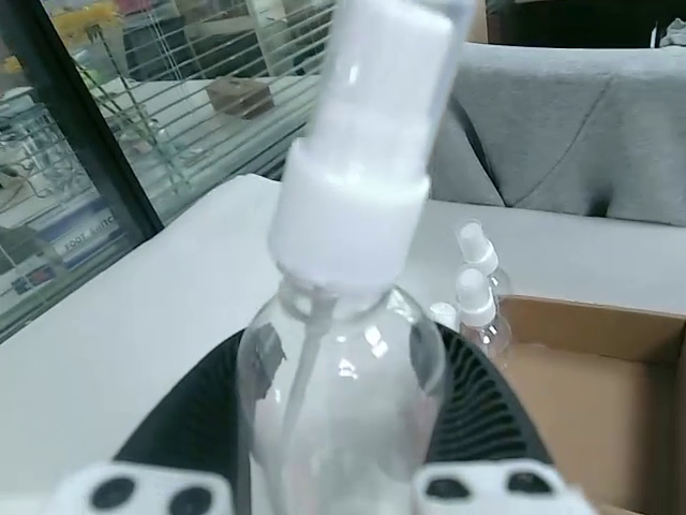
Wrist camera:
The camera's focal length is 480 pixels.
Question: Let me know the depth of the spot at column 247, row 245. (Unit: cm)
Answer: 66cm.

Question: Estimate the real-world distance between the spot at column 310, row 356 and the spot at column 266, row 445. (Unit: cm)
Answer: 2cm.

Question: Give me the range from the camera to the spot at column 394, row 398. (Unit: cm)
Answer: 10cm.

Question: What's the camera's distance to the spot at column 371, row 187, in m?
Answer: 0.08m.

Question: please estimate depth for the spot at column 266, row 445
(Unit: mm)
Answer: 98mm.

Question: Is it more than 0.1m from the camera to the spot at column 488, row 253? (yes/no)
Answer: Yes.

